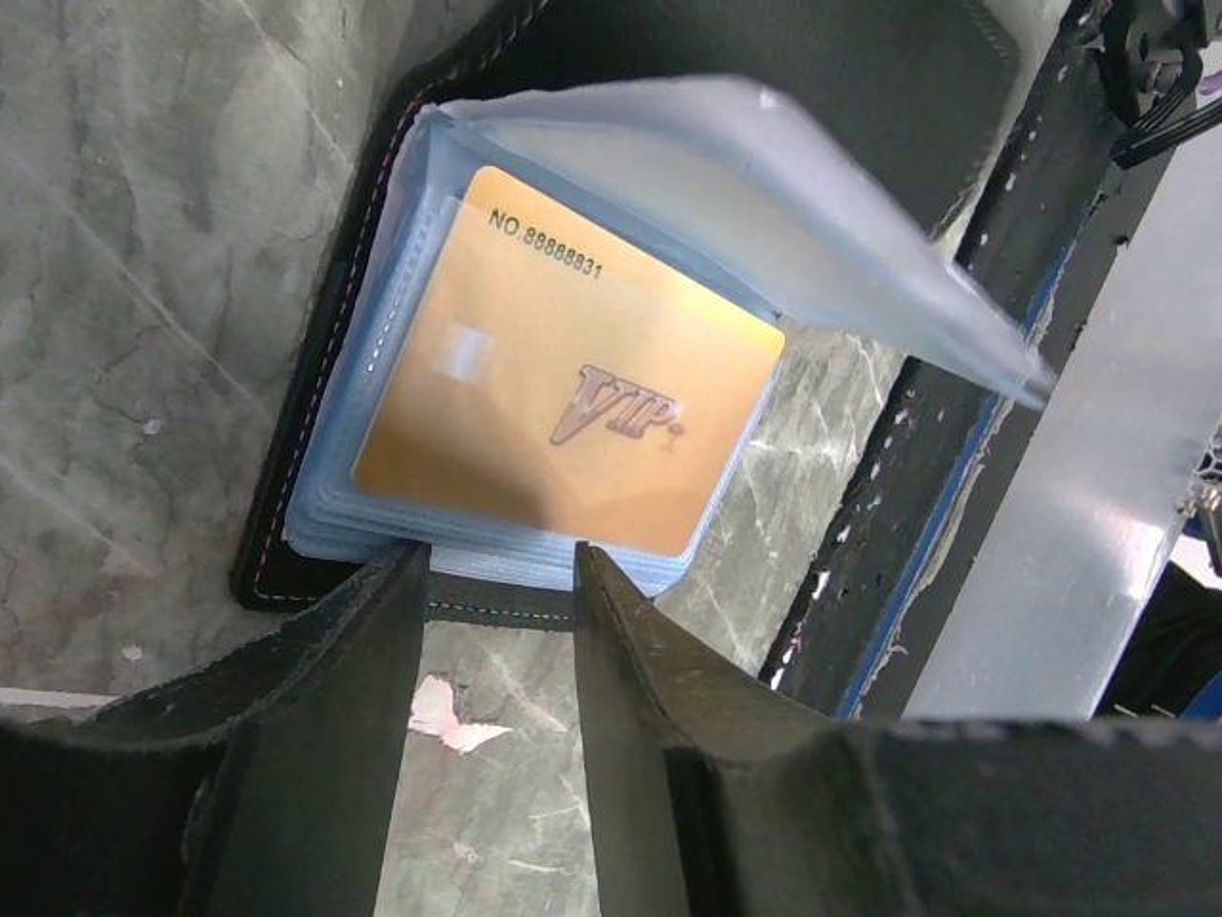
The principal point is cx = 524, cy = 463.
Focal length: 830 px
### What would the coordinates of the orange-tan card marked VIP be in the camera's reference frame (x forward, y left, z up), in m?
(0.147, -0.010, 0.016)

